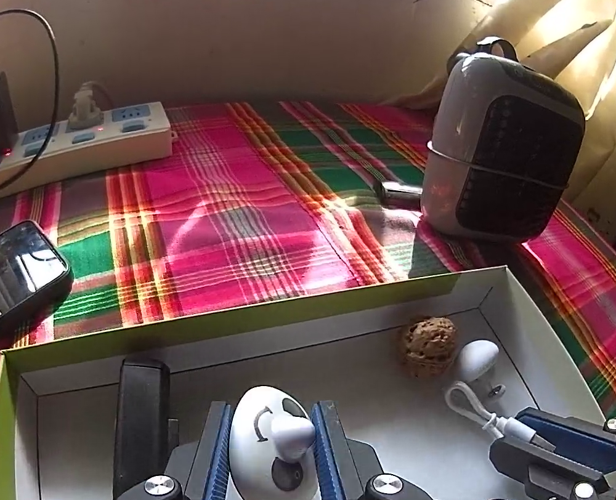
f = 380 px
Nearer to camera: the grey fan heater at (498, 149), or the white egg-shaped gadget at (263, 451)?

the white egg-shaped gadget

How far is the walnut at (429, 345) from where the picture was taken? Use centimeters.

15.1 centimeters

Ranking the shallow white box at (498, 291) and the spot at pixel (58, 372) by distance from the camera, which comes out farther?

the shallow white box at (498, 291)

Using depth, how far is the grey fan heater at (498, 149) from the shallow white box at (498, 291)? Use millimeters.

88 millimeters

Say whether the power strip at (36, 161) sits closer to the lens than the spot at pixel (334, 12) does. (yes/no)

yes

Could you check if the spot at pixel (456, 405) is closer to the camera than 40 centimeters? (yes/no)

yes

